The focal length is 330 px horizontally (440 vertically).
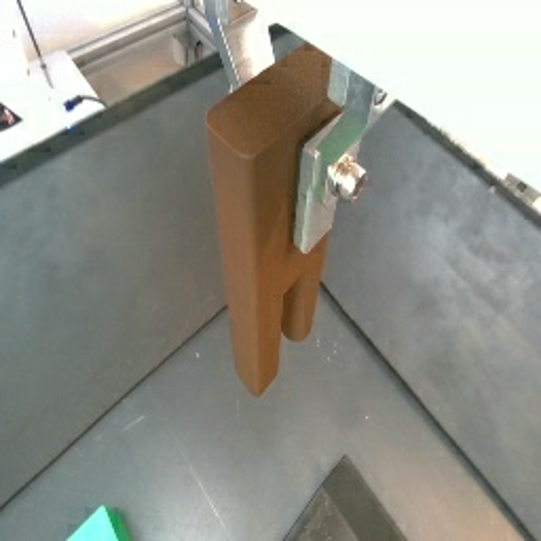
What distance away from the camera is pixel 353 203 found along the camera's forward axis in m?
0.457

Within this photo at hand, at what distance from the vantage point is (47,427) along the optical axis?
1.155ft

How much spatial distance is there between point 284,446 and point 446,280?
9.78 inches

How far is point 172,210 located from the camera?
1.311 feet

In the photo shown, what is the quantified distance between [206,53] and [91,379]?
0.707 meters

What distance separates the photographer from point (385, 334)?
43.5 centimetres

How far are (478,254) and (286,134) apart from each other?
365mm

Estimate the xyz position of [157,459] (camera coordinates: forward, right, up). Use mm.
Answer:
(373, -121, -159)

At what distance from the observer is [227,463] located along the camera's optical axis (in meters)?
0.377

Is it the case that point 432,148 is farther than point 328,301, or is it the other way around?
point 328,301

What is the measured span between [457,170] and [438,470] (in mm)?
271

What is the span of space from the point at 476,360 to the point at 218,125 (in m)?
0.396

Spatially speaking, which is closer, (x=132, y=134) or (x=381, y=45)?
(x=381, y=45)

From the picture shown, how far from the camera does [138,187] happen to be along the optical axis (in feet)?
1.234

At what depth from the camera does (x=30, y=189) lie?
0.323 metres

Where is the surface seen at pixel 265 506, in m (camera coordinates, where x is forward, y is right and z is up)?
(0.361, 0.001, -0.192)

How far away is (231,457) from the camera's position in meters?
0.380

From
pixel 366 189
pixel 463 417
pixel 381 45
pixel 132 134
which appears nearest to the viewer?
pixel 381 45

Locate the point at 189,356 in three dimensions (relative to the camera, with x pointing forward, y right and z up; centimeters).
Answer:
(42.7, -9.7, -8.1)

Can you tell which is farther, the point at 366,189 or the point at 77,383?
the point at 366,189

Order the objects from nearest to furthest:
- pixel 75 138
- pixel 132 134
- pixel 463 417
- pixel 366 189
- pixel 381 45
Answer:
1. pixel 381 45
2. pixel 75 138
3. pixel 132 134
4. pixel 463 417
5. pixel 366 189

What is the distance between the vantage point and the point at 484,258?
383mm

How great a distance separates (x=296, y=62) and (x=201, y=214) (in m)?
0.300
